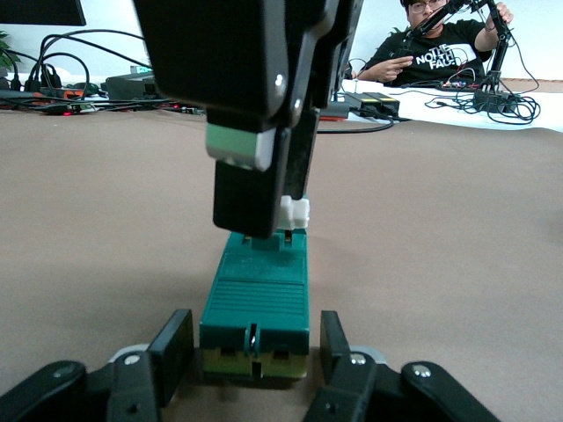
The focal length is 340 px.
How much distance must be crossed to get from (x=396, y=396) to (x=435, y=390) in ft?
0.040

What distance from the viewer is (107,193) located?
0.306 metres

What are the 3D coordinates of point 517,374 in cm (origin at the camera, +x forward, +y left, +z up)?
(14.7, -10.2, -6.9)

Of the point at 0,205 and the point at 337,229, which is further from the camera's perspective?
the point at 0,205

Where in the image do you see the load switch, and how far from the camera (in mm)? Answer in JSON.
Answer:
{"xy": [257, 299], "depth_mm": 144}

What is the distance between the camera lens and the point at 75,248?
0.741 ft

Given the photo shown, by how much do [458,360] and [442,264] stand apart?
0.079m

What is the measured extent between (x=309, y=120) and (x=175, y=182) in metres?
0.212

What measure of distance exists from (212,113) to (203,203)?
198mm

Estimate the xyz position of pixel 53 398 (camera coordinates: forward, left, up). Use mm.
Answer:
(93, 63, -51)

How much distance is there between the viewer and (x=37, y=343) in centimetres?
15.6

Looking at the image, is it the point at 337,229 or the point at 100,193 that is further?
the point at 100,193

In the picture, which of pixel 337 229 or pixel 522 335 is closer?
pixel 522 335

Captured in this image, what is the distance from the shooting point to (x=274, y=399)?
5.28 inches

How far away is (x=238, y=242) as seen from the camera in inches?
7.15

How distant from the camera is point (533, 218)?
28.2 centimetres

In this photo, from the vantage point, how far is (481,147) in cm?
47.7

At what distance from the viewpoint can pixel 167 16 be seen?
8.4 centimetres
